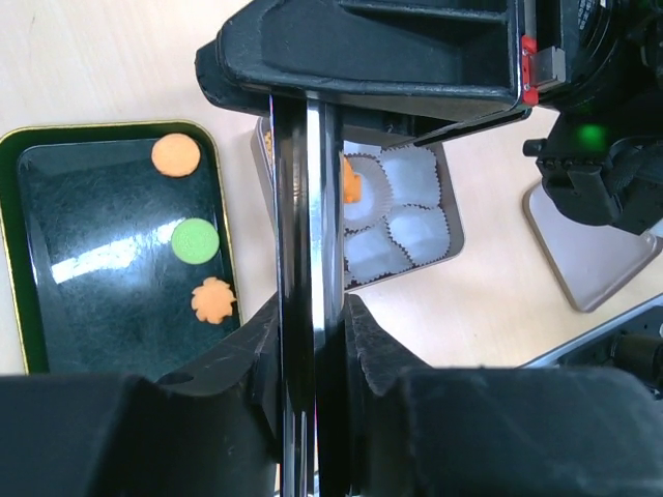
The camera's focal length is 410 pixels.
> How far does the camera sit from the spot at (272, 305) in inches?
4.9
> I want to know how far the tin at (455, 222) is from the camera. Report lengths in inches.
16.9
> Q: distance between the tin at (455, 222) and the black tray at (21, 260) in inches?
15.9
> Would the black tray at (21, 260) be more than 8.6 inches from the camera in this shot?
Yes
